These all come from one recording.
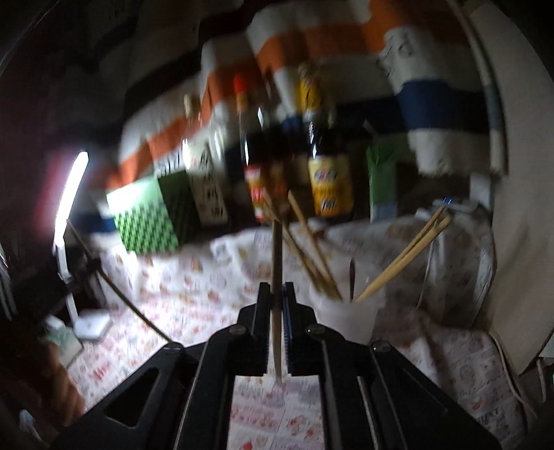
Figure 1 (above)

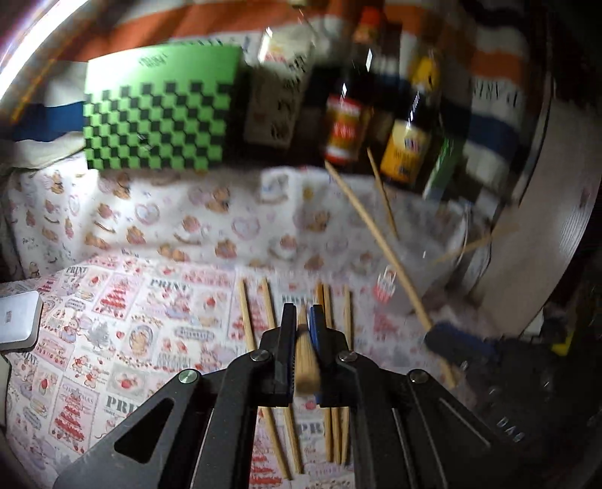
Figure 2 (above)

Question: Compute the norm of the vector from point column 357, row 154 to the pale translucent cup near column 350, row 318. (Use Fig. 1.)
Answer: Looks like 25.1 centimetres.

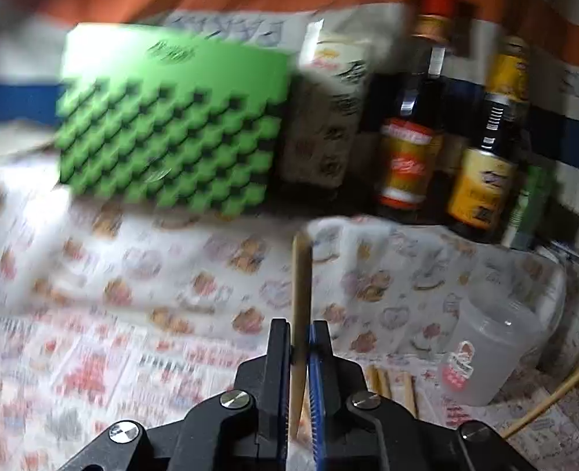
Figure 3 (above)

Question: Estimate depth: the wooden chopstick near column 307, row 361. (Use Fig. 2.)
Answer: It's about 7.8 centimetres away.

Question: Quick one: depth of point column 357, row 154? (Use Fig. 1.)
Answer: Roughly 31.2 centimetres.

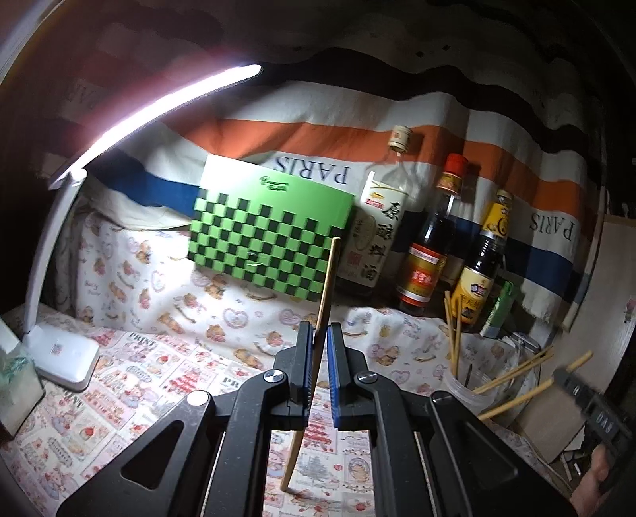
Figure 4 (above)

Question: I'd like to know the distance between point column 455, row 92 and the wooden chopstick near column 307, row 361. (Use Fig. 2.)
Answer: Approximately 45.8 centimetres.

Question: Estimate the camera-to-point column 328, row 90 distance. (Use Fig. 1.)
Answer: 24.2 centimetres or so.

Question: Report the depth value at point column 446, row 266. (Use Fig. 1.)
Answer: Estimated at 24.8 centimetres.

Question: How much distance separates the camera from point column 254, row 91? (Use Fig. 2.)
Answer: It's roughly 21.7 centimetres from the lens.

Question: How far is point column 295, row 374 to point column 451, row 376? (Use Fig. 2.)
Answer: About 13.6 centimetres apart.

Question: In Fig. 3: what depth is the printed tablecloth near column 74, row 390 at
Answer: 23.4 centimetres.

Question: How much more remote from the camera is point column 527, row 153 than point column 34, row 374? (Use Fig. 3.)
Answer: About 16.4 centimetres.

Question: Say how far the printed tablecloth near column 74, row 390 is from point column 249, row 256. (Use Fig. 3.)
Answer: Just about 19.7 centimetres.

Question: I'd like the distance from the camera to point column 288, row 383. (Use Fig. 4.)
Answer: Estimated at 7.7 centimetres.

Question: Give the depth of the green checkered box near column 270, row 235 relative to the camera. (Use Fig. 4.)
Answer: About 26.7 centimetres from the camera.

